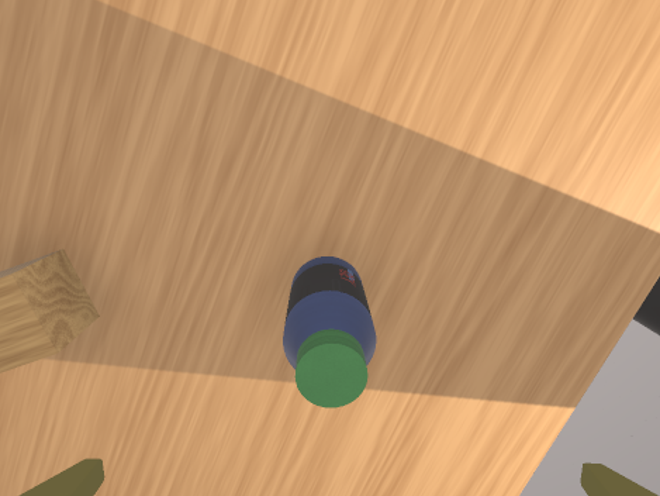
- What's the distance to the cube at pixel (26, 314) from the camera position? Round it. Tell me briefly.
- Approximately 23 centimetres.
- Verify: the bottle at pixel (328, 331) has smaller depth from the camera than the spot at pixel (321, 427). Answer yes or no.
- Yes
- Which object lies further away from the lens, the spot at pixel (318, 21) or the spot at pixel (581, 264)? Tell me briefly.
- The spot at pixel (581, 264) is more distant.
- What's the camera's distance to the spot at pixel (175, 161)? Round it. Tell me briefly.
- I'd say 25 centimetres.
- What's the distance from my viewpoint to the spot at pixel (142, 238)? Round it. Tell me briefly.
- It's about 26 centimetres away.
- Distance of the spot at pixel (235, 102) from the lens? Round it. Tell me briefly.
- 25 centimetres from the camera.
